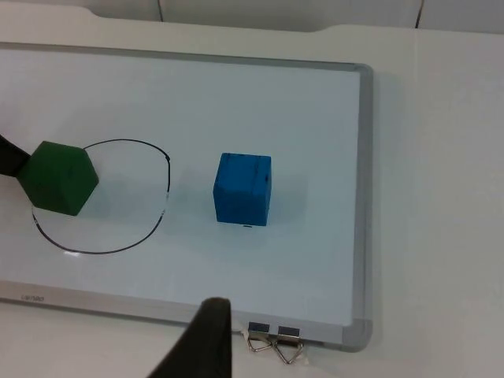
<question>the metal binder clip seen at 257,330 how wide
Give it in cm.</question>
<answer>1.9 centimetres</answer>
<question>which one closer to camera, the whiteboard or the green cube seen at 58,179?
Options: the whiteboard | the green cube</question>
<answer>the green cube</answer>
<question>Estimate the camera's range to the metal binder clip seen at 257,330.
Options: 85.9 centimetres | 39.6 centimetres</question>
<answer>39.6 centimetres</answer>
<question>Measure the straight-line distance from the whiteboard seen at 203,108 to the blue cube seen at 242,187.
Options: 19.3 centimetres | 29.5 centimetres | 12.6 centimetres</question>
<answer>19.3 centimetres</answer>
